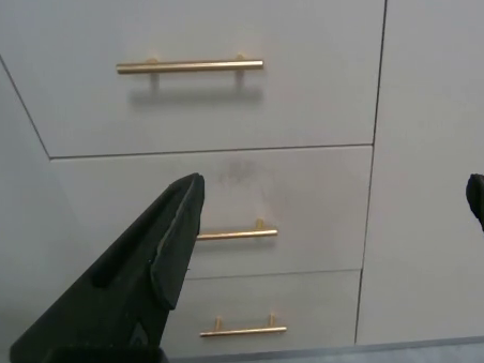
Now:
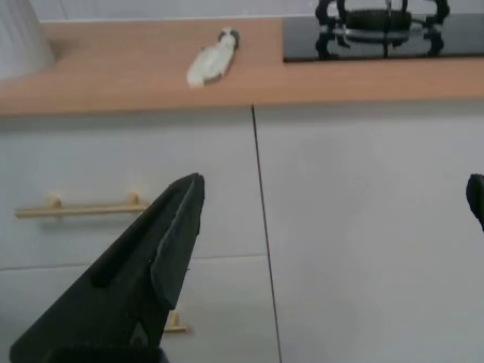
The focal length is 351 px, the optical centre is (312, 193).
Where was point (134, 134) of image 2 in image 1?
out of view
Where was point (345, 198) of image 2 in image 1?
[476, 77]
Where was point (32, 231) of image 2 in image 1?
[126, 108]
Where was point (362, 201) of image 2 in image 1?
out of view
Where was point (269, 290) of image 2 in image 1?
[368, 200]
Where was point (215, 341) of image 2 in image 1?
[297, 266]
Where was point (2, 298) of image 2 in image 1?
[77, 201]
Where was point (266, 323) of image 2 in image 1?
[355, 245]
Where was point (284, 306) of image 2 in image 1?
[379, 222]
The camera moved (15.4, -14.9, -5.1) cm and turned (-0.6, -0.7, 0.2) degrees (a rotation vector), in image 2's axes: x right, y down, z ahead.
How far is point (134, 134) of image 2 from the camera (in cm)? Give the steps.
Match in image 1: out of view, so can't triangulate
Depth by eye ~ 37.7 cm
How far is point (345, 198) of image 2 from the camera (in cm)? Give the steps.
Match in image 1: (476, 77)
Lens distortion: small
Corrected for the turn = (476, 77) rotated by (0.6, 0.7, -0.2) degrees = (481, 72)
Disparity in x = 481 - 345 = 136 px
Pixels from centre = 481 - 312 = 169 px
Depth = (focal length * move right - pixels from centre * move ahead) / disparity = (351 * 15.4 - 169 * (-5.1)) / 136 = (5405.4 - (-861.9)) / 136 = 6267.3 / 136 = 46.1 cm
